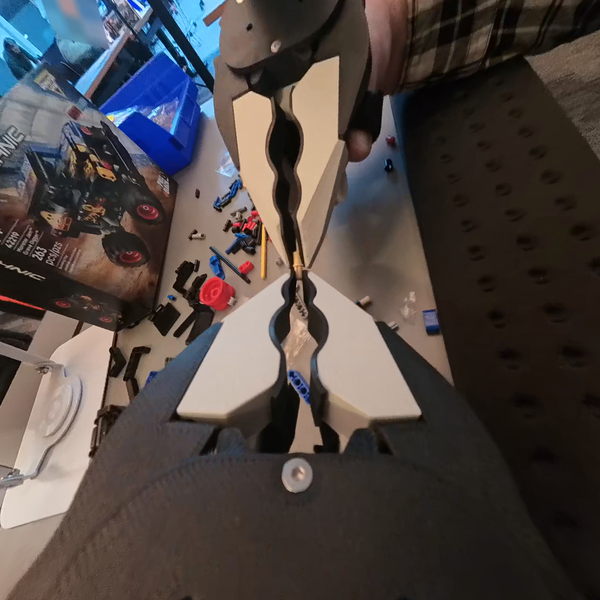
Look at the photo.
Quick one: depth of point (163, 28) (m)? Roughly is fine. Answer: around 2.89m
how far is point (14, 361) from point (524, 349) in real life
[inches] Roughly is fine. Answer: around 62in
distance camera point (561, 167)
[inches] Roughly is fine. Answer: around 6in
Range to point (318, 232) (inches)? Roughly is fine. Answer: around 5in
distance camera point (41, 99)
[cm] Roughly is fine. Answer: around 28cm
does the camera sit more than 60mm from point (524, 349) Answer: yes
